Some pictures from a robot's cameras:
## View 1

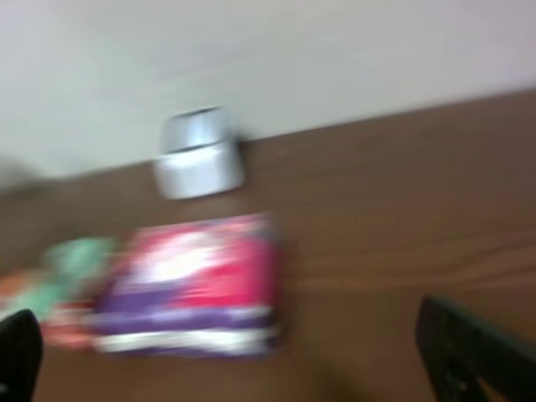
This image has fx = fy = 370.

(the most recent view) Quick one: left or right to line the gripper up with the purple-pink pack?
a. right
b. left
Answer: b
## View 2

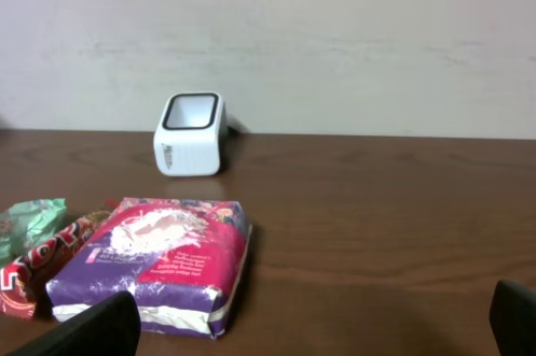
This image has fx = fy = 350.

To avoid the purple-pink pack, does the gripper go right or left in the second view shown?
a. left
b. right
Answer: b
